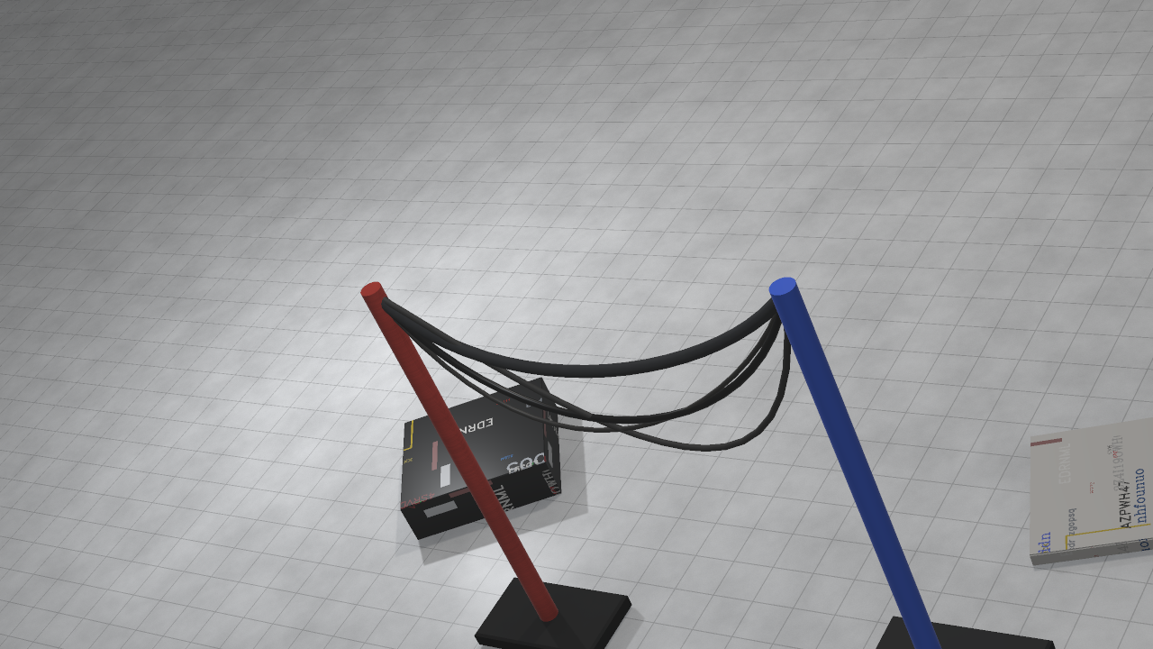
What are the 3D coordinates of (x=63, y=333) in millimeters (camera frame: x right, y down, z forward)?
(-604, 10, 2406)

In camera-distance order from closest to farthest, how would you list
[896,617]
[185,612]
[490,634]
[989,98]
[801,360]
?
[801,360], [896,617], [490,634], [185,612], [989,98]

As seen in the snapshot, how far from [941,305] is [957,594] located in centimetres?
35.8

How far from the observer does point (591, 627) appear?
65.04 inches

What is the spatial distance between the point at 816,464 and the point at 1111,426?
0.250 metres

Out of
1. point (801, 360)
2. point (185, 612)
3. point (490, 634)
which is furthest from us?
point (185, 612)

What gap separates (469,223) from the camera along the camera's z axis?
2.251m

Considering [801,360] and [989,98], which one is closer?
[801,360]

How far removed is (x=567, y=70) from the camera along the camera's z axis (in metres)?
2.443

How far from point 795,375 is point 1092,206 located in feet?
1.029

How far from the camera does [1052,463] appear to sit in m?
1.606

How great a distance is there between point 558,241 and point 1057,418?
26.05 inches

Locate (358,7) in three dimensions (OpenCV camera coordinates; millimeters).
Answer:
(-301, -436, 2816)

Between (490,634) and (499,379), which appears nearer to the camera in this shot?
(490,634)

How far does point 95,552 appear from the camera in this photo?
2028 millimetres

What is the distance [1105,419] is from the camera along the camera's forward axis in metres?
1.638

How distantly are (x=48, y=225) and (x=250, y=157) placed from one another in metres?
0.293

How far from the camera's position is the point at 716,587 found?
5.435 ft

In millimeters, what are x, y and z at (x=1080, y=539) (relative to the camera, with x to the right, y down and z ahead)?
(378, 161, 1533)

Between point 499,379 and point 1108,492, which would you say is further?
point 499,379

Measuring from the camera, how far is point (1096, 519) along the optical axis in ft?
5.059

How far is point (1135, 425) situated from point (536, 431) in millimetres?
530

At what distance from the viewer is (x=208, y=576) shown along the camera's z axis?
1.926 m
